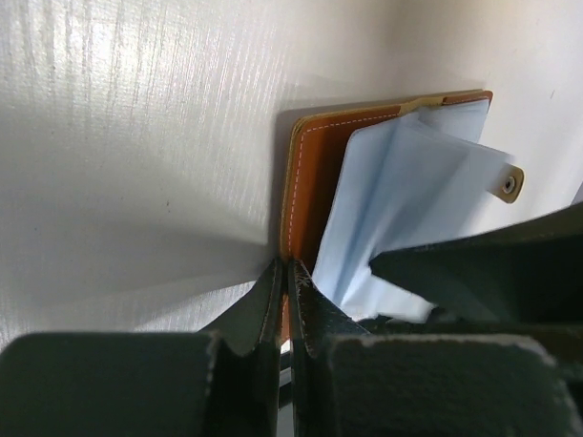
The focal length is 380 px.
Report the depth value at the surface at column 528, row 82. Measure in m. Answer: 0.235
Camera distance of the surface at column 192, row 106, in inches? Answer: 3.9
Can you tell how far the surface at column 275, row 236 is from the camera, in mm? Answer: 143
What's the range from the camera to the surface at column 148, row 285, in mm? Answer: 115
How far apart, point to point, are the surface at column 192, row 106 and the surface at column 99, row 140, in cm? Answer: 2.5
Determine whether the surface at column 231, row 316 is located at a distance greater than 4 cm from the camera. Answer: yes
